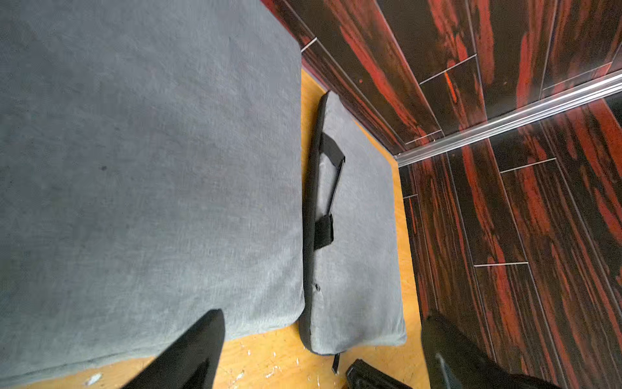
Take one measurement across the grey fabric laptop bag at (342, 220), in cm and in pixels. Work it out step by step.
Real size ≈ 38.4 cm
Edge pixels: (331, 92), (353, 346)
Size in pixels = √((353 − 331)² + (346 − 92)²) = 255 px
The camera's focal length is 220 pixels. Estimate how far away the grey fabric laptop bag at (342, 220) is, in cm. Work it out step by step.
Distance from the camera = focal length × real size ÷ size in pixels = 220 × 38.4 ÷ 255 = 33.1 cm
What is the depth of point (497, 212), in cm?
57.7
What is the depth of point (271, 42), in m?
0.29
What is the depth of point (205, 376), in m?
0.08
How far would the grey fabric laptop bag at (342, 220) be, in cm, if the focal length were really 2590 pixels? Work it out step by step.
Distance from the camera = focal length × real size ÷ size in pixels = 2590 × 38.4 ÷ 255 = 390.0 cm
